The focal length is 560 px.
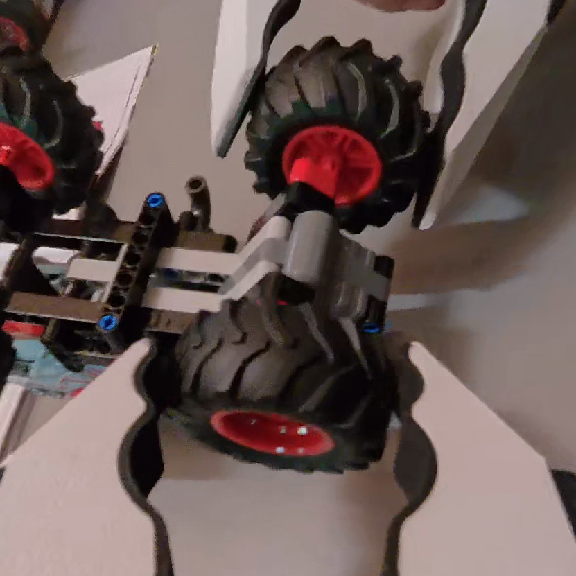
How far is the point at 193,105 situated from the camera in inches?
15.08

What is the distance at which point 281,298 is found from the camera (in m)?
0.148

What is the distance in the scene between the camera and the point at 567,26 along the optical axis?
28.9 cm

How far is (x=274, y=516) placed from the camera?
0.633 feet

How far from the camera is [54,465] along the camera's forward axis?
0.289ft

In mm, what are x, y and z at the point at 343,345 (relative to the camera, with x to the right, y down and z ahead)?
(12, 13, 118)

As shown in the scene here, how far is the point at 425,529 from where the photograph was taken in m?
0.076

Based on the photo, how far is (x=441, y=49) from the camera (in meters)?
0.295

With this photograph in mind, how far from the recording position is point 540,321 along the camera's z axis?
20.2 cm

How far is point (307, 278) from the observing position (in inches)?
5.88

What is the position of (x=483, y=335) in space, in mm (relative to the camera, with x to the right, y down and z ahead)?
(72, 20, 207)
